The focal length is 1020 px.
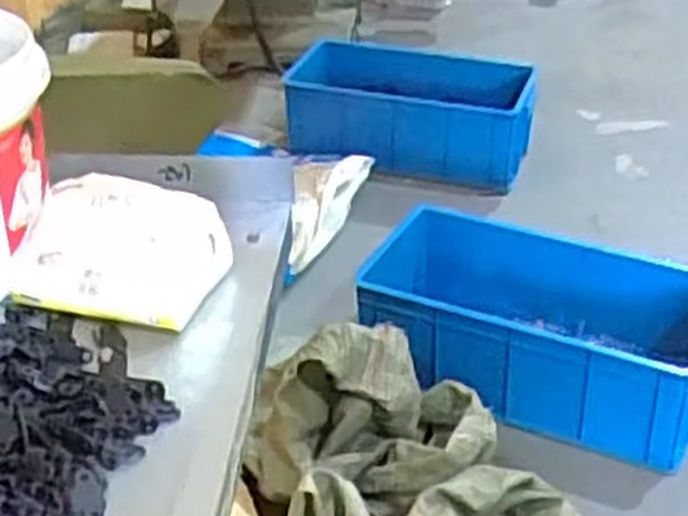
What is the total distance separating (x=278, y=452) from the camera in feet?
4.889

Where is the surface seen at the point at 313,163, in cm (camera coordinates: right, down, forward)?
(-7.1, -22.0, 237.2)

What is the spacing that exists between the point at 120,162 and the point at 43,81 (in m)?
0.129

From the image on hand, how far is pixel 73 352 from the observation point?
61.6 cm

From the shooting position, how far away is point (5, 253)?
2.207 ft

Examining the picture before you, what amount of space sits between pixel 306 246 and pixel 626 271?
26.86 inches

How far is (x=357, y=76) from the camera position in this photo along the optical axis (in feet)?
8.472

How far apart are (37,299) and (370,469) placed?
93.6 centimetres

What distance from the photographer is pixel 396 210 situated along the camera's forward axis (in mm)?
2379

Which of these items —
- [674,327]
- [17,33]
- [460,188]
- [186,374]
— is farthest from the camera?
[460,188]

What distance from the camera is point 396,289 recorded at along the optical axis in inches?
70.34

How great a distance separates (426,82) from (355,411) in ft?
3.909

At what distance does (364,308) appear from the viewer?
173.0 cm

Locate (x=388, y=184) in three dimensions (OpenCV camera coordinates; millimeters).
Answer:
(104, -171, 2367)

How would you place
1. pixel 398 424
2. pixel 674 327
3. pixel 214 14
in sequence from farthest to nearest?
pixel 214 14 > pixel 674 327 > pixel 398 424

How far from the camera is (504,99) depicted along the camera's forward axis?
8.276ft

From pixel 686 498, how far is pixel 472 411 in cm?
42.6

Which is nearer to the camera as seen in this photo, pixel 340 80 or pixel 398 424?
pixel 398 424

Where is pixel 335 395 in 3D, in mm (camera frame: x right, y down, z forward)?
(-13, 212, 1594)

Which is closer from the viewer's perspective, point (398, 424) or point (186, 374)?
point (186, 374)

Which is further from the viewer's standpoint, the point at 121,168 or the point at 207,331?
the point at 121,168

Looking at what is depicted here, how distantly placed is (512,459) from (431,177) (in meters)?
0.902

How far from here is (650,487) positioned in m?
1.662
